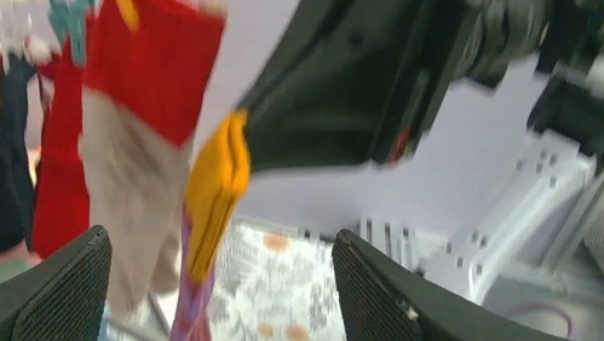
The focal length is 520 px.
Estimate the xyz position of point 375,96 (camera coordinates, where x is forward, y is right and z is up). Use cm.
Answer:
(23.7, 3.2, 3.3)

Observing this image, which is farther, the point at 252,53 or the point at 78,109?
the point at 252,53

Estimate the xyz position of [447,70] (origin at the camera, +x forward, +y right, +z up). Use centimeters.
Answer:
(23.5, 6.1, 4.3)

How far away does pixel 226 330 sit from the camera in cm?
62.7

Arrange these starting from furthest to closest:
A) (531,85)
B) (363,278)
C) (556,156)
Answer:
(531,85), (556,156), (363,278)

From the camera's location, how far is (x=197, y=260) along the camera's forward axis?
19.8 centimetres

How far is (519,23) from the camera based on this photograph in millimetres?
280

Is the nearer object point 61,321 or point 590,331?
point 61,321

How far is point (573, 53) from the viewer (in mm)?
324

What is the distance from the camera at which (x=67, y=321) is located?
0.10 metres

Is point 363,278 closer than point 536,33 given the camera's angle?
Yes

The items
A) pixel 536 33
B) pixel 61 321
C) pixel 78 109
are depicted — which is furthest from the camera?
pixel 78 109

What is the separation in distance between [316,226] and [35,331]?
80.8 centimetres

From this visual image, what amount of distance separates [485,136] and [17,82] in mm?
630

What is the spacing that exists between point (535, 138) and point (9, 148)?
1.734 ft

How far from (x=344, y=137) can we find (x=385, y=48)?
0.05 metres

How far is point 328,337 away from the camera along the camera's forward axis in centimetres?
65.6

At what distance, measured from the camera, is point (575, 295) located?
83.5cm

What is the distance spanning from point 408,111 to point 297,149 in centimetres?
5.2

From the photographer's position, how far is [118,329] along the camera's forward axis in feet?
1.67

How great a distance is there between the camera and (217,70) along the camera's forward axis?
2.546ft

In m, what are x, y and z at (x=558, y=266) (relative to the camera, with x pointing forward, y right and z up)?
(0.876, 0.399, -0.152)
